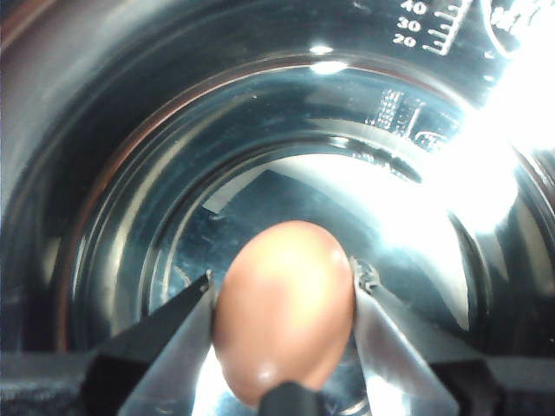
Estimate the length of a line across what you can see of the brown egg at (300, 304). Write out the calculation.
Actual span ~ 4.2 cm
Edges: (214, 328), (353, 291)
Span in pixels = sqrt((353 - 214)**2 + (328 - 291)**2) = 144 px
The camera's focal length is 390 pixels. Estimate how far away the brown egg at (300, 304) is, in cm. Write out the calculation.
Distance = focal length * actual span / span in pixels = 390 * 4.2 / 144 = 11.4 cm
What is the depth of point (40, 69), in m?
0.10
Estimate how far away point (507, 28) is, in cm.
9.0
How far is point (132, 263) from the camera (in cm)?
16.0
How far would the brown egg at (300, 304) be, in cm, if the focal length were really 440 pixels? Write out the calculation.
Distance = focal length * actual span / span in pixels = 440 * 4.2 / 144 = 12.8 cm
